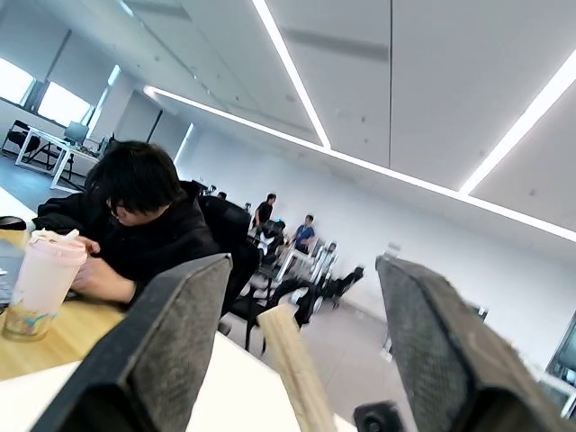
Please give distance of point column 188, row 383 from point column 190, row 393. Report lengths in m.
0.003
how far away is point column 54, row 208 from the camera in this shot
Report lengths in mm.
934
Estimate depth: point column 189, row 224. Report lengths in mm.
883
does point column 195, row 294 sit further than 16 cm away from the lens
nope
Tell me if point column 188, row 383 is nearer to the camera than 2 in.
nope
